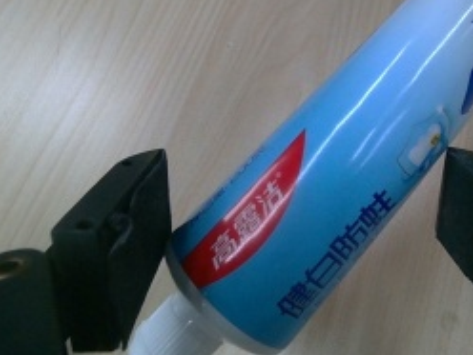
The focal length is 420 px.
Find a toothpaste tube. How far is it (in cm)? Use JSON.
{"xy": [269, 245], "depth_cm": 7.5}
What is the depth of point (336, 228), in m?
0.075
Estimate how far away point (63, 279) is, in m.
0.067
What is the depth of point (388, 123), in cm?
7.6
